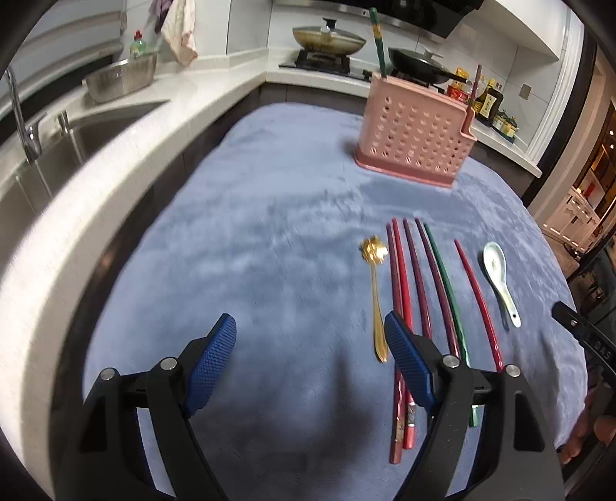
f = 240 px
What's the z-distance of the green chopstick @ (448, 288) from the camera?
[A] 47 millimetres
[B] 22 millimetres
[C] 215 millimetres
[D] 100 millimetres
C
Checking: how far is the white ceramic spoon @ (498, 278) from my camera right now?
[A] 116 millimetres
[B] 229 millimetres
B
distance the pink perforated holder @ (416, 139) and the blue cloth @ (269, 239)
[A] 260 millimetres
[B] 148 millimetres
A
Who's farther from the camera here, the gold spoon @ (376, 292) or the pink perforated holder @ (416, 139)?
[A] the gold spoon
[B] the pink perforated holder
B
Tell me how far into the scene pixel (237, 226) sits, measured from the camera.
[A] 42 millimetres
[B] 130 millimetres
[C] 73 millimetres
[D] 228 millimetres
D
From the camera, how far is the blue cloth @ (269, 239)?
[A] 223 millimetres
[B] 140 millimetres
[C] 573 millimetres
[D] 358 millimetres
A
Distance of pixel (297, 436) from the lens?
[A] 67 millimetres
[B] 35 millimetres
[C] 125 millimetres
C
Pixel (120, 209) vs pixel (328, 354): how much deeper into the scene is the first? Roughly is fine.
29 millimetres
